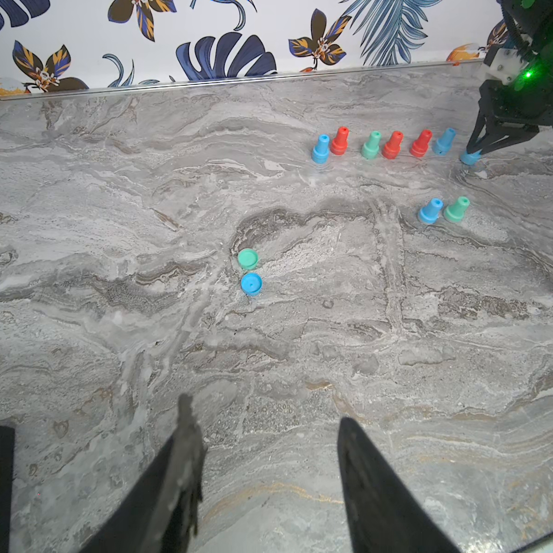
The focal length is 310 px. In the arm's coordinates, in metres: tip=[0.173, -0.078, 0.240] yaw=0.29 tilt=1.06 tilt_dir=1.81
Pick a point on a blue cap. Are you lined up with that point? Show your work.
Blue cap: pixel (251, 284)
Spot straight below the gripper: (246, 465)
Error right in the image ~ -0.002 m
Error up in the image ~ 0.178 m
Image right, in the arm's axes = (cos(yaw), sin(yaw)) = (cos(0.29), sin(0.29)) = (0.958, 0.286)
Image up, in the arm's axes = (-sin(yaw), cos(yaw)) = (-0.286, 0.958)
Move = error right * image right + error up * image up = -0.002 * (0.958, 0.286) + 0.178 * (-0.286, 0.958) = (-0.053, 0.170) m
New position = tip + move = (0.173, -0.078) + (-0.053, 0.170) = (0.120, 0.092) m
Length of the move = sqrt((-0.053)**2 + 0.170**2) = 0.178 m
Lined up (within 0.02 m)? 0.178 >= 0.02, so no
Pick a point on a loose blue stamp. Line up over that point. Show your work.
Loose blue stamp: pixel (429, 211)
Spot straight below the gripper: (246, 465)
Error right in the image ~ 0.248 m
Error up in the image ~ 0.290 m
Image right, in the arm's axes = (cos(yaw), sin(yaw)) = (cos(0.29), sin(0.29)) = (0.958, 0.286)
Image up, in the arm's axes = (-sin(yaw), cos(yaw)) = (-0.286, 0.958)
Move = error right * image right + error up * image up = 0.248 * (0.958, 0.286) + 0.290 * (-0.286, 0.958) = (0.155, 0.349) m
New position = tip + move = (0.173, -0.078) + (0.155, 0.349) = (0.328, 0.271) m
Length of the move = sqrt(0.155**2 + 0.349**2) = 0.382 m
Lined up already (within 0.02 m)? 0.382 >= 0.02, so no
